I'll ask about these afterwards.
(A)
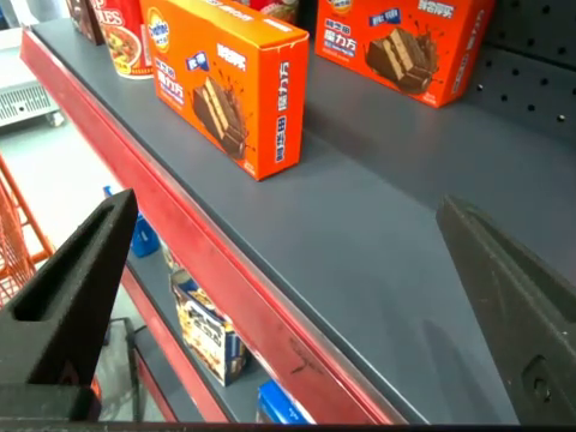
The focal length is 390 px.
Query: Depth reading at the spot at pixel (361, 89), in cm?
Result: about 45.1 centimetres
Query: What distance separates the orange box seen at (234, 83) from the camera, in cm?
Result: about 29.9 centimetres
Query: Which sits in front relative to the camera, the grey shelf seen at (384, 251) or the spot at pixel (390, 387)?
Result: the spot at pixel (390, 387)
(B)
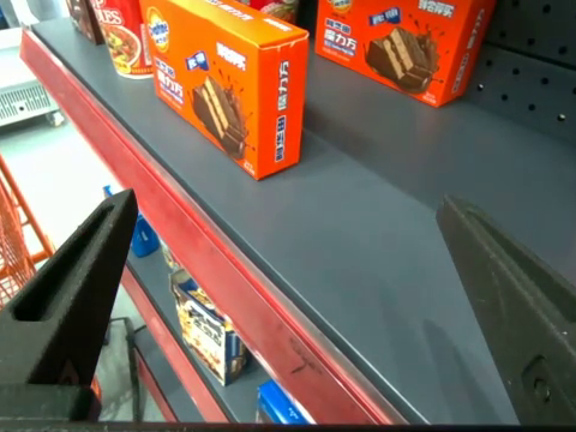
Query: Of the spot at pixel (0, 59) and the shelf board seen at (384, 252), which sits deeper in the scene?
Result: the spot at pixel (0, 59)
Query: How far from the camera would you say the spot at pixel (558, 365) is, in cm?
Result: about 7.7 centimetres
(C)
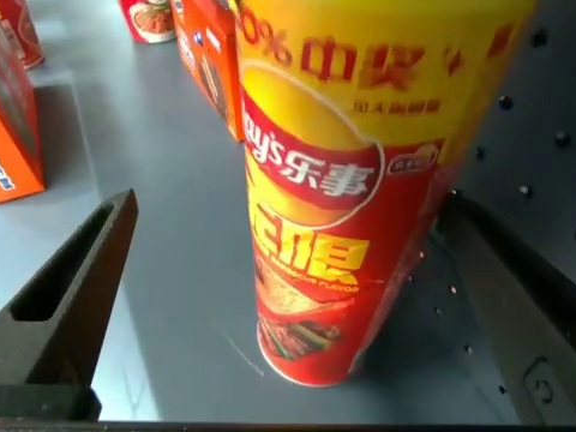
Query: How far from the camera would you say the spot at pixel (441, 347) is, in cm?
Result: about 25.1 centimetres
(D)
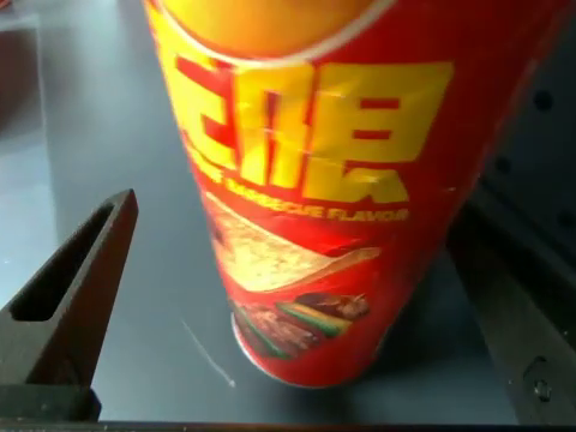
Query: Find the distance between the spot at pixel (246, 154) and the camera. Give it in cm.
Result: about 6.5 centimetres
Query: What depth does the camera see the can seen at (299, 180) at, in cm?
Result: about 6.6 centimetres
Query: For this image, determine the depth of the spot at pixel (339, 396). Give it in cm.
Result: about 16.1 centimetres
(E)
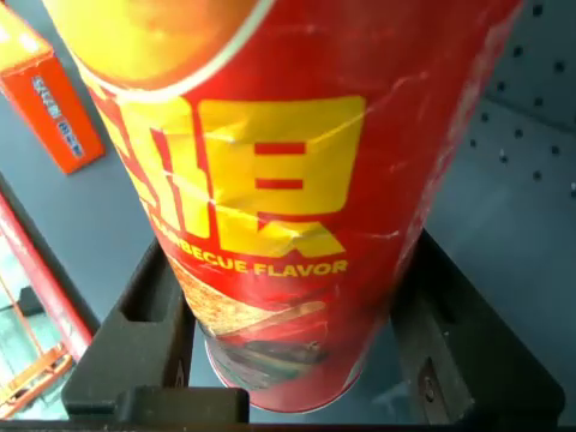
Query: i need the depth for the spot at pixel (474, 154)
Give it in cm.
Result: about 32.4 centimetres
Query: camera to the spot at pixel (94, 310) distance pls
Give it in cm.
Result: about 26.3 centimetres
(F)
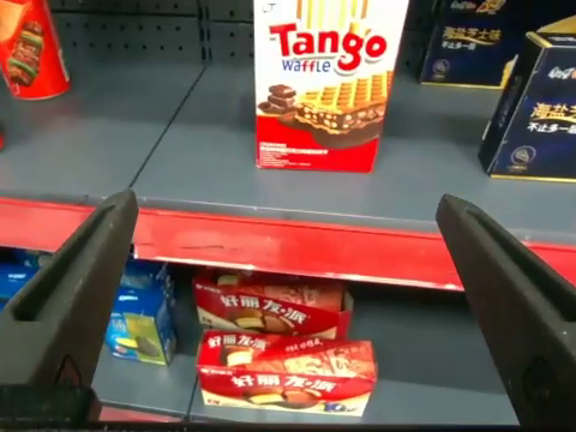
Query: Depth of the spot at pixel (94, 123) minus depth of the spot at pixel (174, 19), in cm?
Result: about -10.9 centimetres
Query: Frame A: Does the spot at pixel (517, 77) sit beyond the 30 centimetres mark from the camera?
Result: yes
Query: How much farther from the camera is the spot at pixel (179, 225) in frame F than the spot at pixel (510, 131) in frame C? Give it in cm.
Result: 13.7 centimetres
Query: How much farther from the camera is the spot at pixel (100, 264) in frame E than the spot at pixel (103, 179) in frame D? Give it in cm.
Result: 5.4 centimetres
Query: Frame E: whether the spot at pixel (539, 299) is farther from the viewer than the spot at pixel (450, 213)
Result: no
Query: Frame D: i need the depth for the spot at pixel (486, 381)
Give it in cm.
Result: about 16.4 centimetres
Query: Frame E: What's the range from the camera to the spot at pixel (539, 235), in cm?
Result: about 30.2 centimetres
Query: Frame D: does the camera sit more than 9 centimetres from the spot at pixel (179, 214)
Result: yes
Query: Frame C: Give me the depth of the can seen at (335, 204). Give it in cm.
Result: about 10.2 centimetres
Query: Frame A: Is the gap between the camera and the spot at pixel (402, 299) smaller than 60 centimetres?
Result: yes
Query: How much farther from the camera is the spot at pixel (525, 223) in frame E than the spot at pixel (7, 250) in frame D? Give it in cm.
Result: 10.2 centimetres
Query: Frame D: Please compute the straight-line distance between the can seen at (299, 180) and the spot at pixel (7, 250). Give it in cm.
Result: about 21.2 centimetres
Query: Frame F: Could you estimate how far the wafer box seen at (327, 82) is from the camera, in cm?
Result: about 28.9 centimetres
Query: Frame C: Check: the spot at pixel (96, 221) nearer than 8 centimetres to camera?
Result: no
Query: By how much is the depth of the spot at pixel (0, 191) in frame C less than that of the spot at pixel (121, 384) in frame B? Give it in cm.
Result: 71.5 centimetres
